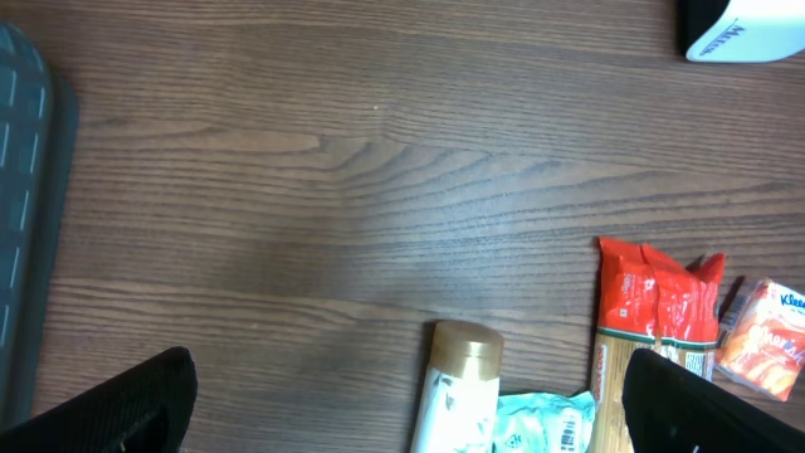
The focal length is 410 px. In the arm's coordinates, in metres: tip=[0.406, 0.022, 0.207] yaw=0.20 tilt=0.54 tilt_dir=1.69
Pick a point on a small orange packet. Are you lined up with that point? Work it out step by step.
Small orange packet: pixel (761, 337)
Where the gripper would land: (389, 296)
Gap right in the image ≈ 0.264 m
Gap up in the image ≈ -0.027 m
Image right, in the arm's axes = (cos(yaw), sin(yaw)) = (cos(0.20), sin(0.20)) = (0.980, 0.199)
Image up, in the arm's axes = (-sin(yaw), cos(yaw)) = (-0.199, 0.980)
Move = gap right × image right + gap up × image up = 0.264 × (0.980, 0.199) + (-0.027) × (-0.199, 0.980) = (0.264, 0.026) m
Target = tip + move = (0.406, 0.022) + (0.264, 0.026) = (0.670, 0.048) m
Length of the move = √(0.264² + 0.026²) = 0.265 m
Lined up (within 0.02 m)? 0.265 ≥ 0.02, so no
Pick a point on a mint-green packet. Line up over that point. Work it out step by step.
Mint-green packet: pixel (544, 422)
Where the gripper would land: (389, 296)
Gap right in the image ≈ 0.107 m
Gap up in the image ≈ -0.085 m
Image right, in the arm's axes = (cos(yaw), sin(yaw)) = (cos(0.20), sin(0.20)) = (0.980, 0.199)
Image up, in the arm's axes = (-sin(yaw), cos(yaw)) = (-0.199, 0.980)
Move = gap right × image right + gap up × image up = 0.107 × (0.980, 0.199) + (-0.085) × (-0.199, 0.980) = (0.122, -0.062) m
Target = tip + move = (0.406, 0.022) + (0.122, -0.062) = (0.528, -0.040) m
Length of the move = √(0.122² + (-0.062)²) = 0.137 m
Lined up before moving (within 0.02 m)? 0.137 ≥ 0.02, so no
